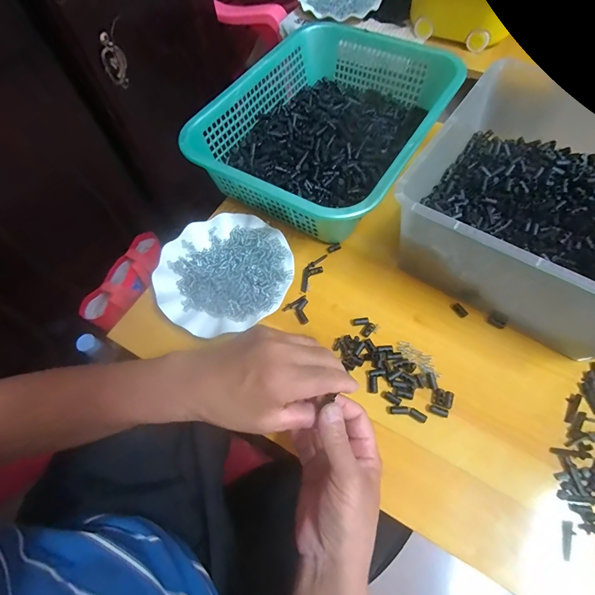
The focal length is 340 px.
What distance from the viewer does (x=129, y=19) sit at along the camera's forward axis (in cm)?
62.8

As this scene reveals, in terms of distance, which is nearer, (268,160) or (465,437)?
(465,437)

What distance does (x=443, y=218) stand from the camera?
333mm

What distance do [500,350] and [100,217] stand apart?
2.876 feet

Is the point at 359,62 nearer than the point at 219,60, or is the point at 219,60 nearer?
the point at 359,62

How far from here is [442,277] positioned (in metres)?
0.443

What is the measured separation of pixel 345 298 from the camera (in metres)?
0.458

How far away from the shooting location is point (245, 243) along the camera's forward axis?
19.07 inches

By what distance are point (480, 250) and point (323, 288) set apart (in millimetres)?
192

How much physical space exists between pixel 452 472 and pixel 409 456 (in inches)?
1.79

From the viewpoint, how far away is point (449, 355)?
413 millimetres

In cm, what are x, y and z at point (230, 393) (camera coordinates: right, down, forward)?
(-5.2, 7.4, 26.6)

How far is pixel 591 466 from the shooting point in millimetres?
347

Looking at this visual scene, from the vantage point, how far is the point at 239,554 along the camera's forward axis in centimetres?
40.4

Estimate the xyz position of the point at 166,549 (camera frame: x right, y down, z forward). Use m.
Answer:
(-0.135, 0.260, 0.355)

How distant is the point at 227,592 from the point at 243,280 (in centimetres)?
35.7

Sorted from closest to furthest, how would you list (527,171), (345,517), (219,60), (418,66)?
1. (345,517)
2. (527,171)
3. (418,66)
4. (219,60)

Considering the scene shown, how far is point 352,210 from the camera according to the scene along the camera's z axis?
1.301ft

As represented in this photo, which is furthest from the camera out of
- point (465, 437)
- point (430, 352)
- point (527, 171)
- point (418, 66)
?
point (418, 66)

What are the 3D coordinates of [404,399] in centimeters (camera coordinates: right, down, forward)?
(12.0, 11.6, 38.8)

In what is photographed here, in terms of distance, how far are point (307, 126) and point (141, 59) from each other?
1.332 ft

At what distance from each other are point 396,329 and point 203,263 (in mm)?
270

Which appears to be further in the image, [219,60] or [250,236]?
[219,60]
